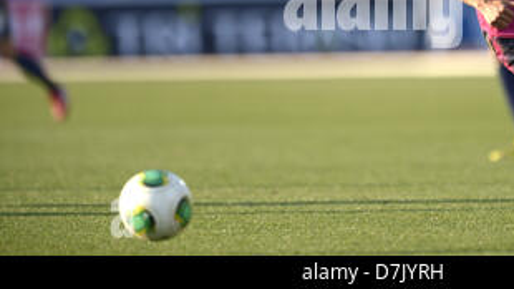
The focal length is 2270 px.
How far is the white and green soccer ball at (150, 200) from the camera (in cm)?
939.1
